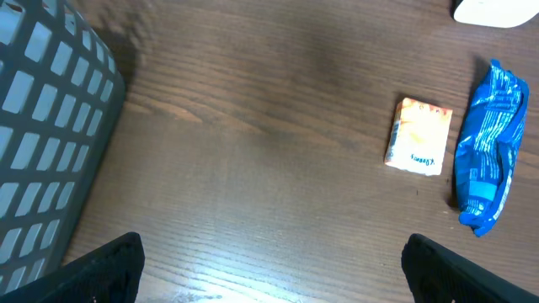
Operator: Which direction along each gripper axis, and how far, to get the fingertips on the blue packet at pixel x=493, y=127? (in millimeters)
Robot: 246 millimeters to the right, 35 millimeters down and 212 millimeters forward
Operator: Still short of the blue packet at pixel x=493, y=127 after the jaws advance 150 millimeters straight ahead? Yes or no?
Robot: yes
